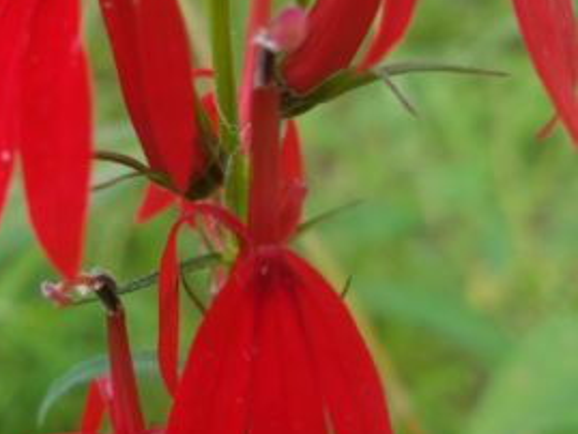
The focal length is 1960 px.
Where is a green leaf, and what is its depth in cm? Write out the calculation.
Position in the image: (372, 78)
Endpoints: (282, 102), (503, 71)
Apparent size = sqrt((503 - 282)**2 + (102 - 71)**2) = 223 px
Physical size ~ 2.0 cm
Distance from the camera = focal length * physical size / apparent size = 1960 * 2.0 / 223 = 17.6 cm
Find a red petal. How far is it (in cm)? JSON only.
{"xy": [59, 117], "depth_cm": 14.6}
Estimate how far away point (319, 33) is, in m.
0.17
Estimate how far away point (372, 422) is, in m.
0.16
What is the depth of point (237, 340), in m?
0.16
